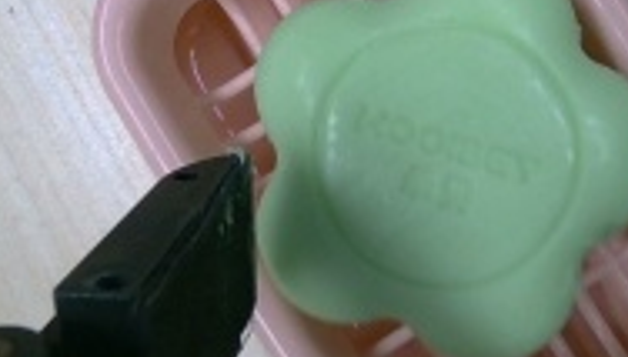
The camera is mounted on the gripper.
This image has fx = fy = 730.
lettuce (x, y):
can't see any lettuce
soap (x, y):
(x=455, y=151)
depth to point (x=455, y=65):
106 millimetres
